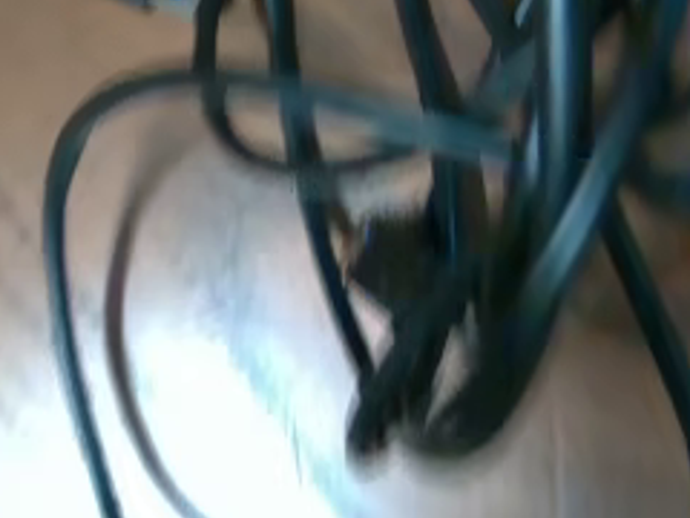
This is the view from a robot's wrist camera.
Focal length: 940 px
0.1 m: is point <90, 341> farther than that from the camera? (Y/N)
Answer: Y
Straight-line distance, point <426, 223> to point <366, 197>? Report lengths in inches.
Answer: About 0.6 in
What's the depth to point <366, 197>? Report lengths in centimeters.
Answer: About 20.2 cm
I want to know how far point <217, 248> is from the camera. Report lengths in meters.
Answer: About 0.208 m
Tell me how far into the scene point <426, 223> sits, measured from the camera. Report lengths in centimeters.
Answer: About 19.5 cm
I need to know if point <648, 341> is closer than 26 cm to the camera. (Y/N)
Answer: Y
